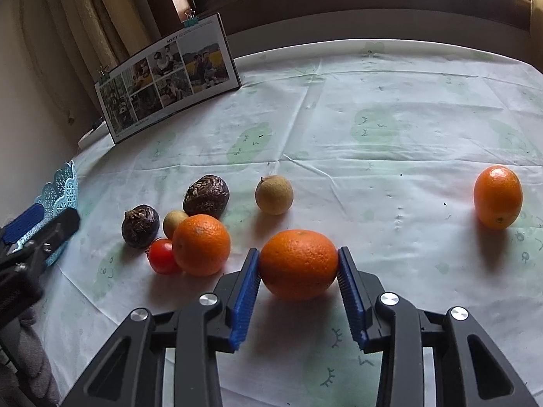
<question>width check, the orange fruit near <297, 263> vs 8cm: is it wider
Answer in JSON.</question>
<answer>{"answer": false}</answer>
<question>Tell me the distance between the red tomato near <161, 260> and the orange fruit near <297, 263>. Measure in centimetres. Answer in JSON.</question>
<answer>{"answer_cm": 10.0}</answer>
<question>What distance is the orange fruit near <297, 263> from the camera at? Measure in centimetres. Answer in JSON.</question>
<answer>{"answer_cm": 10.3}</answer>
